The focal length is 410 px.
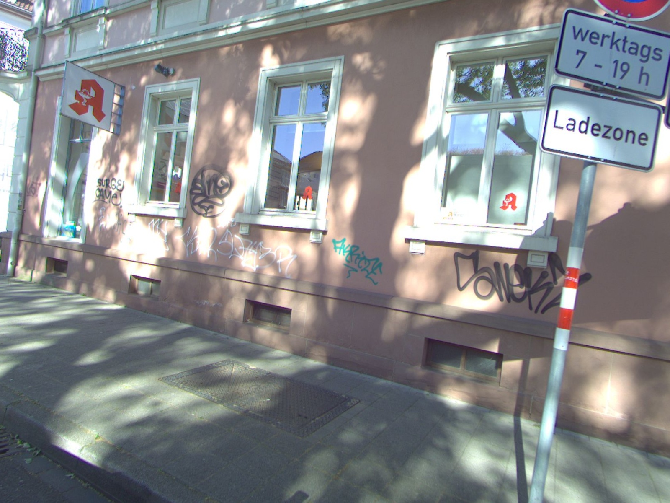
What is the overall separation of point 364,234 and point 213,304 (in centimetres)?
247

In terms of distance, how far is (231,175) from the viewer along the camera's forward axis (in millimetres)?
5933

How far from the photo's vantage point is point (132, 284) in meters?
6.87

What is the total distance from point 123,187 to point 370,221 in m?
4.75

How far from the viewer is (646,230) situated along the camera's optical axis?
11.9 ft

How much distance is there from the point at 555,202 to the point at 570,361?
1.42 meters

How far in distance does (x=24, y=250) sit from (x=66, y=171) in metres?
1.87

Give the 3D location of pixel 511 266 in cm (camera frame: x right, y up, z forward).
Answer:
(171, -14, 406)

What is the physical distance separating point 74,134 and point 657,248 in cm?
995

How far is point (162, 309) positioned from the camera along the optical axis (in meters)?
6.32

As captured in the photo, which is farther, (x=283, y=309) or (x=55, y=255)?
(x=55, y=255)

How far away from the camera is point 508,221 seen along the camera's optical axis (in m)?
4.73

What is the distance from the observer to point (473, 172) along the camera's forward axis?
496cm

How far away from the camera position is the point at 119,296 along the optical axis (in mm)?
6872

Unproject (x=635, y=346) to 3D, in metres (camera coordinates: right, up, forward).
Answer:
(2.51, -0.77, 3.50)

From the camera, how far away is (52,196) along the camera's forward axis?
27.4ft

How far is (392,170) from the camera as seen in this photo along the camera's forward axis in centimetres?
478

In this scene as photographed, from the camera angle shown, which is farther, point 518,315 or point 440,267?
point 440,267

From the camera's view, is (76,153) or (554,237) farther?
(76,153)

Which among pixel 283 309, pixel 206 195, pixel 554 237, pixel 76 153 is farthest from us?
pixel 76 153

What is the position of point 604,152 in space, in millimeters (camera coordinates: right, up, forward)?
(1306, 460, 2051)

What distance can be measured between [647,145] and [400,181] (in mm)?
2793

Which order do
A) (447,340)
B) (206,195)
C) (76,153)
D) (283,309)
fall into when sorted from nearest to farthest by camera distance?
(447,340)
(283,309)
(206,195)
(76,153)
